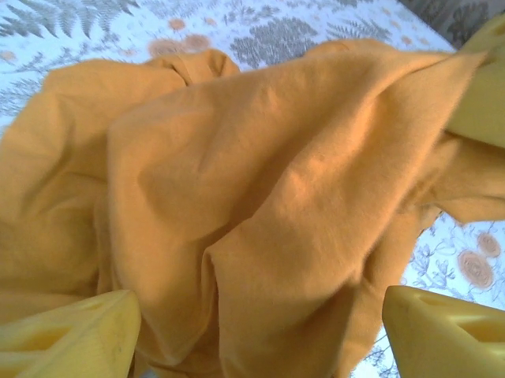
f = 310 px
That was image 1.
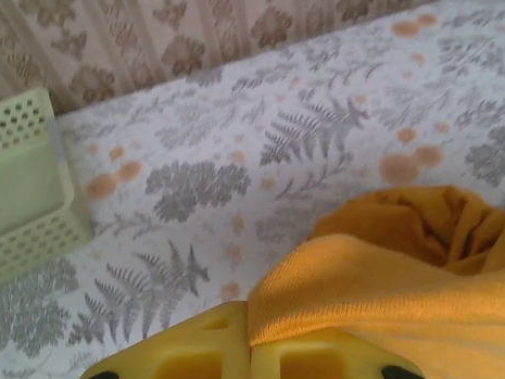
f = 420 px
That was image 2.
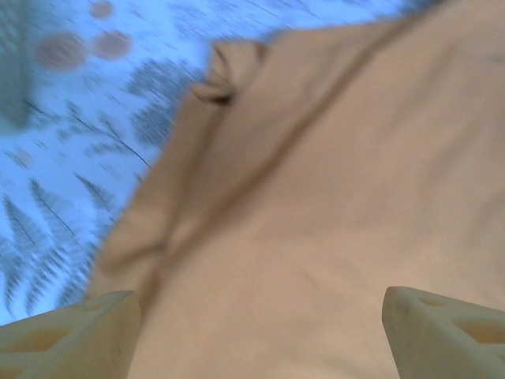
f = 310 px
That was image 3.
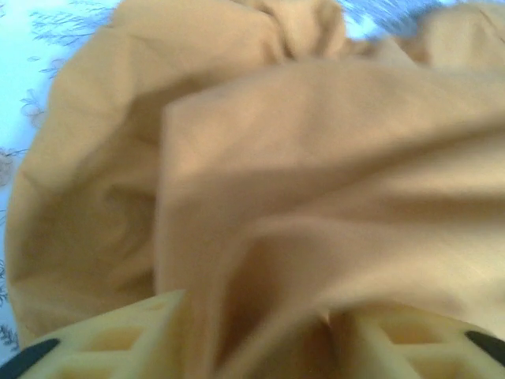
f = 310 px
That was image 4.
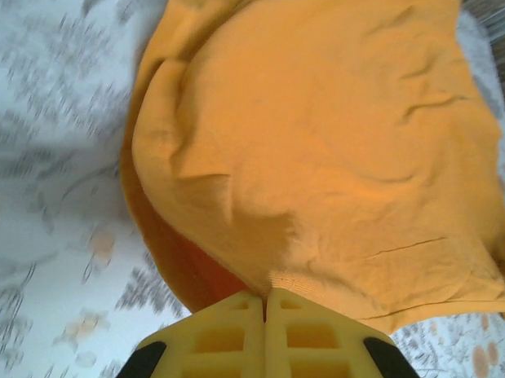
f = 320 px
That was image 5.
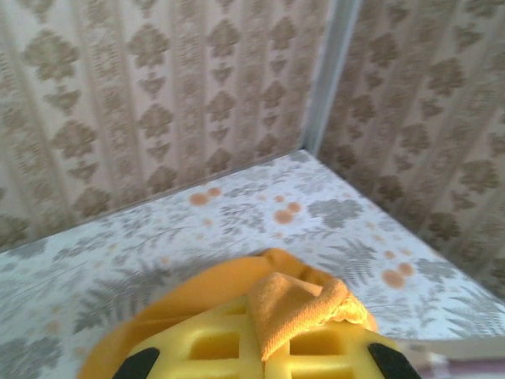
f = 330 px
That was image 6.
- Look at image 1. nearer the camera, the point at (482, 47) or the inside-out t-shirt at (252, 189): The point at (482, 47).
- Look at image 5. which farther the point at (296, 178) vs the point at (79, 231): The point at (296, 178).
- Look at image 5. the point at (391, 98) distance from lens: 37.1 cm.
